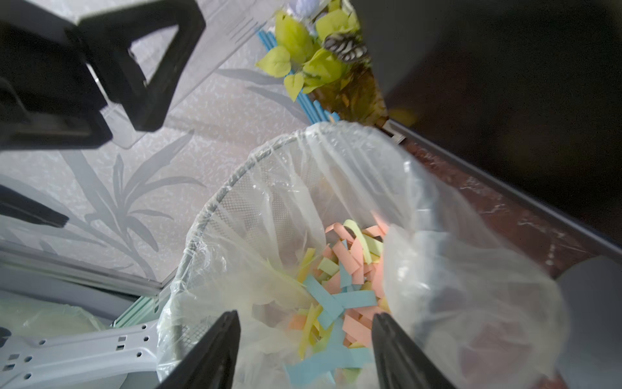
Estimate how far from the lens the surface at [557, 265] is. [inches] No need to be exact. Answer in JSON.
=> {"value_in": 11}
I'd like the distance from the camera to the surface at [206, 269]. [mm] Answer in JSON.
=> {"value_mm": 221}
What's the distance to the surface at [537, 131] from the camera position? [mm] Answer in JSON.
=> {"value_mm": 134}
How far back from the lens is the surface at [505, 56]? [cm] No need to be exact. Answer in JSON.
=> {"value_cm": 12}
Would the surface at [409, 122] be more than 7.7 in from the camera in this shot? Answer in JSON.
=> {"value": true}
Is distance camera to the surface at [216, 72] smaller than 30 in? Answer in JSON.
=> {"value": true}
